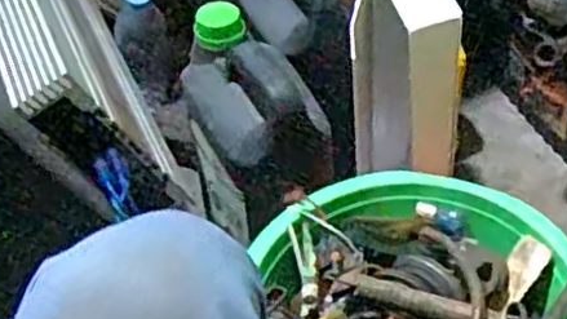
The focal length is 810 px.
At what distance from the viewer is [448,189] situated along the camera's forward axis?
665 millimetres

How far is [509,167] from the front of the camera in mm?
1101

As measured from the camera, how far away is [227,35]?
0.815 metres

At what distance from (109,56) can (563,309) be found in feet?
2.069

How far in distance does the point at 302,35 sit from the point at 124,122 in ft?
0.691

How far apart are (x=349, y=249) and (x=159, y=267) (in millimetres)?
294

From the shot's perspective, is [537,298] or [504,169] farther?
[504,169]

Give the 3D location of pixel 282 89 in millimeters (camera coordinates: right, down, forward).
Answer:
(-1, -65, 753)

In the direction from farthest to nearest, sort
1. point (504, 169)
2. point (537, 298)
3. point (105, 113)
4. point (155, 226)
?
point (504, 169) > point (105, 113) > point (537, 298) > point (155, 226)

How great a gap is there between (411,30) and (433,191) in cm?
19.7

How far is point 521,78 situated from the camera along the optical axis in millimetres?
1048

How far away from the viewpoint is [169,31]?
42.15 inches

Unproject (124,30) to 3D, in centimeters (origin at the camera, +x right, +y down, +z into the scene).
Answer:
(-20.2, -16.6, 105.0)

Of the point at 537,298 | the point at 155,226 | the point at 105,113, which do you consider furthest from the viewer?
the point at 105,113

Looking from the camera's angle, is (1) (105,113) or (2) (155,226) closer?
(2) (155,226)

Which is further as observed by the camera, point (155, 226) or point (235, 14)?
point (235, 14)

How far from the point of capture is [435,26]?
793 millimetres

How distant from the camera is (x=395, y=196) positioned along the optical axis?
26.31 inches

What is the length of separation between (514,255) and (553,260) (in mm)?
33

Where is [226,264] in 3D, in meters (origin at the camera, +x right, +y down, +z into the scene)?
(-0.026, 0.048, 0.375)

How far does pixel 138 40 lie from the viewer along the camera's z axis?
41.74 inches

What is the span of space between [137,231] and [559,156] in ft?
2.604

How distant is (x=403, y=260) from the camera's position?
24.16 inches
